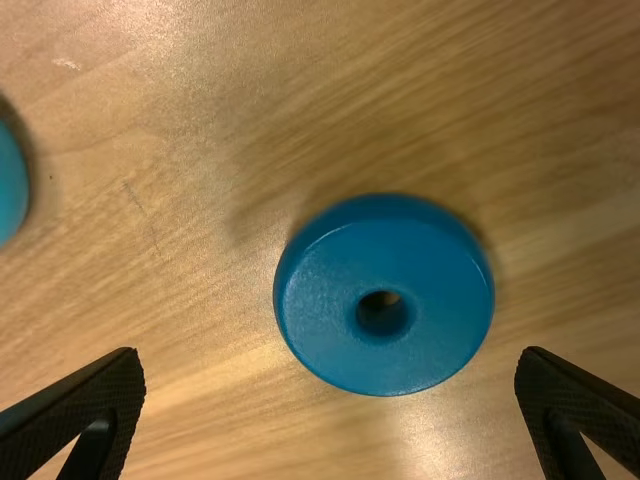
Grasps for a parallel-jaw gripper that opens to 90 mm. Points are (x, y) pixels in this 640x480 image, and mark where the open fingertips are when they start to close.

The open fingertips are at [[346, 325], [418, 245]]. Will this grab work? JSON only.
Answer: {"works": false, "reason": "too_narrow"}

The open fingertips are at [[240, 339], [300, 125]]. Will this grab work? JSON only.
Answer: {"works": false, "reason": "slips"}

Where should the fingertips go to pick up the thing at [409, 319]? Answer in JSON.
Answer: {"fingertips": [[252, 300], [519, 278]]}

